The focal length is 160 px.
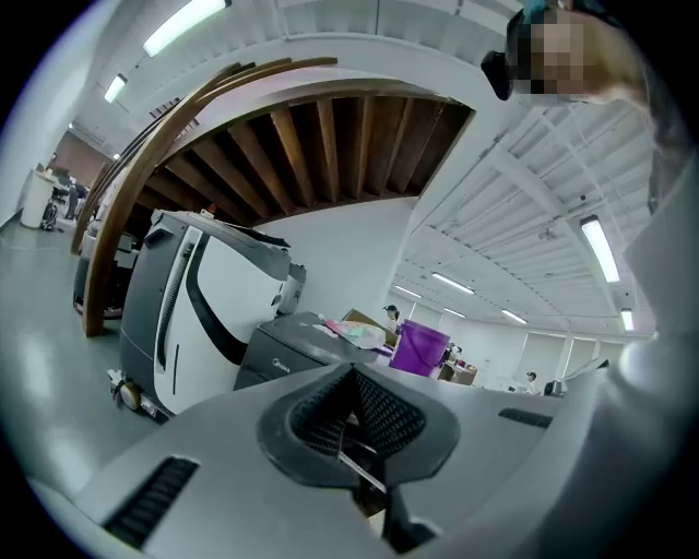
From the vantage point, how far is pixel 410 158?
1.253 meters

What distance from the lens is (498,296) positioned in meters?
3.317

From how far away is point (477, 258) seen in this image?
8.149 feet

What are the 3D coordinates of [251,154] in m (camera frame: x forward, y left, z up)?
(0.901, 0.678, 0.897)

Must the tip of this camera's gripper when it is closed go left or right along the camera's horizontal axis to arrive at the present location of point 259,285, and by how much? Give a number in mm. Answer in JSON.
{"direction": "left", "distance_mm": 345}

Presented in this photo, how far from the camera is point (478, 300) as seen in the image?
12.642 ft

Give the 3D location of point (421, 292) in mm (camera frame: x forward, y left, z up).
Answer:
(4831, -2257, -345)

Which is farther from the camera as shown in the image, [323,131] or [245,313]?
[323,131]

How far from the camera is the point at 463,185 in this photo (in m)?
1.231

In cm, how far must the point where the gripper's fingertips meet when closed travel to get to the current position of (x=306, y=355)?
28.5

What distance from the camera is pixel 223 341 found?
49.5 cm

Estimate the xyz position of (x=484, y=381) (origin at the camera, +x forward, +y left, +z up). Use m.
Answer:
(3.765, -4.227, -3.124)

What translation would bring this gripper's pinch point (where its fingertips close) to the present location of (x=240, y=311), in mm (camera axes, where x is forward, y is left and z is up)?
(428, 398, -59)

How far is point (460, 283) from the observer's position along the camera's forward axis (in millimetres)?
3616

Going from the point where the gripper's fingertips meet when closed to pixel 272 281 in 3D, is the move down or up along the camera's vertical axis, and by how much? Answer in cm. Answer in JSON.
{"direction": "up", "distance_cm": 5.2}

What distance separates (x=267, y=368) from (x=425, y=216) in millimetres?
2249

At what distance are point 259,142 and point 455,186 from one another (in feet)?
5.620

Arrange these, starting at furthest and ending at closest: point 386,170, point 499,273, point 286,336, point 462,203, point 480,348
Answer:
point 480,348, point 499,273, point 462,203, point 386,170, point 286,336

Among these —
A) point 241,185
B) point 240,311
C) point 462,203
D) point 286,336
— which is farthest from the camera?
point 462,203

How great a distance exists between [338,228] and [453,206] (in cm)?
149.2

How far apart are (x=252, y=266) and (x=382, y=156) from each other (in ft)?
4.527

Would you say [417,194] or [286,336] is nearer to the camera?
[286,336]

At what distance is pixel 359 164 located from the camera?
1.230 meters

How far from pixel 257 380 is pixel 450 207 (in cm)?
244.5

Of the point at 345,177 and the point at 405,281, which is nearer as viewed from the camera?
the point at 345,177

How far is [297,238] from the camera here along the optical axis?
1.717 meters

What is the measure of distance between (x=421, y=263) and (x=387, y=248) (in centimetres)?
235.6
